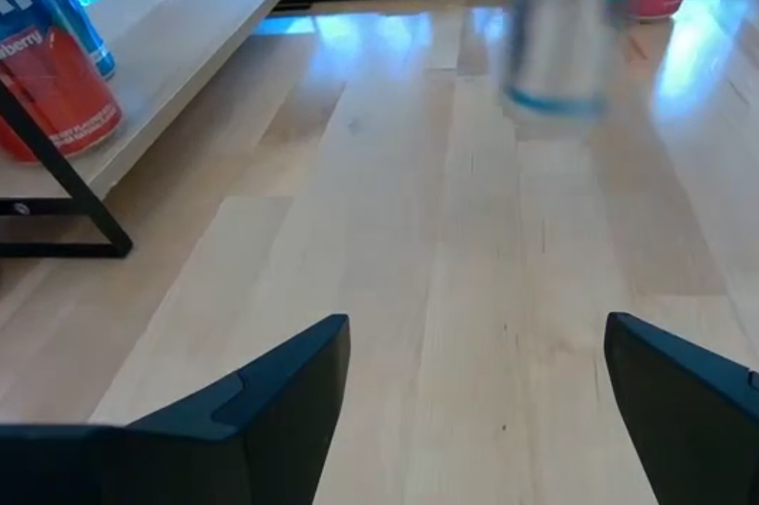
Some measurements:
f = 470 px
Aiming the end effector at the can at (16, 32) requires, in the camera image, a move up.
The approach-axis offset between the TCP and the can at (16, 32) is 136 mm.
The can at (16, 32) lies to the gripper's left.
